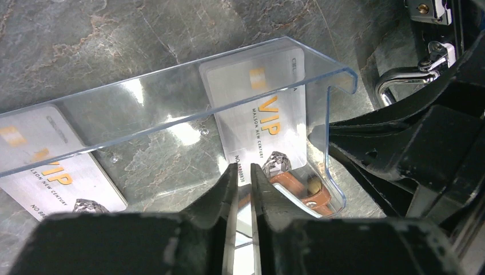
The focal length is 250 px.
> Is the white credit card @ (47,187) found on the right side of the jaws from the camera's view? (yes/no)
no
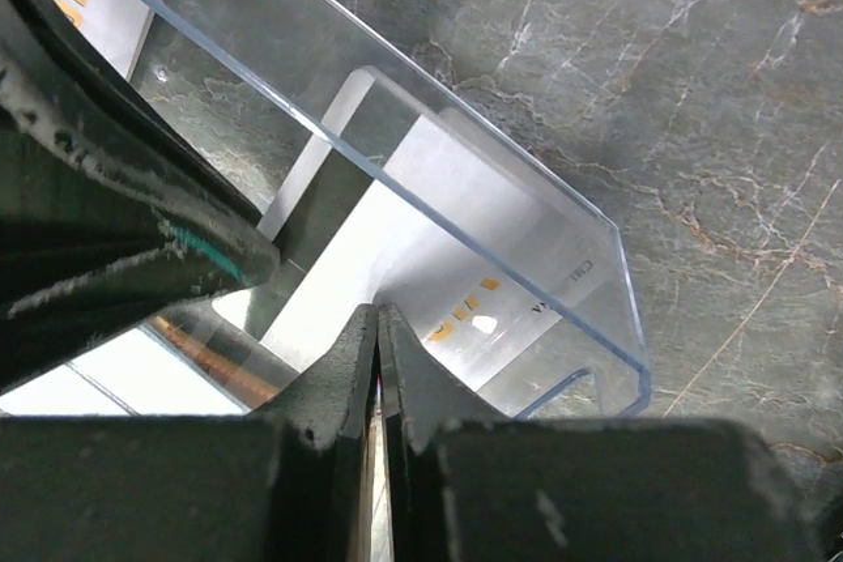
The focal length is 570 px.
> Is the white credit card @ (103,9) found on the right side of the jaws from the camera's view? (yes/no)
no
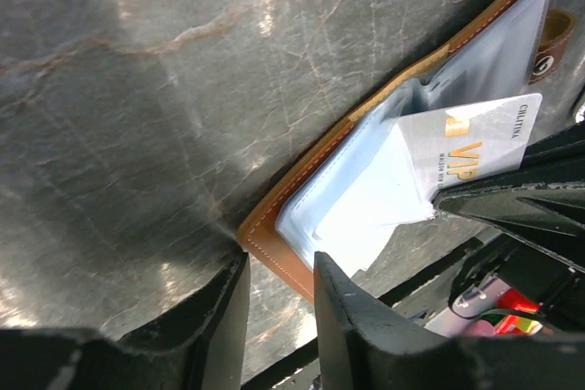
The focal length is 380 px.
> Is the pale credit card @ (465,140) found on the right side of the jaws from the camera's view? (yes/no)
yes
